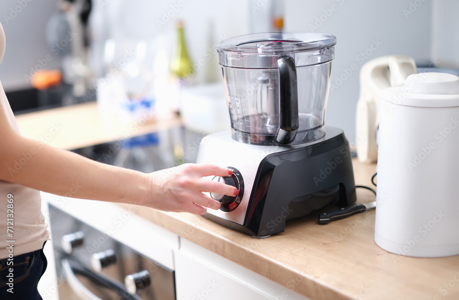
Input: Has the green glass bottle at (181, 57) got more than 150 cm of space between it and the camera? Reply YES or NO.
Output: YES.
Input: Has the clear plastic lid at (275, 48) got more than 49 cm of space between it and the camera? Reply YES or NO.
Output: YES.
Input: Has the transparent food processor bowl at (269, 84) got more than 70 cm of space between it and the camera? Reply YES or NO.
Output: YES.
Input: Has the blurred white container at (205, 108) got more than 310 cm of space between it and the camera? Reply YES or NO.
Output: NO.
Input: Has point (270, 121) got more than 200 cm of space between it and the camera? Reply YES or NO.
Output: NO.
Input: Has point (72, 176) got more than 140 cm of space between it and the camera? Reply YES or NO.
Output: NO.
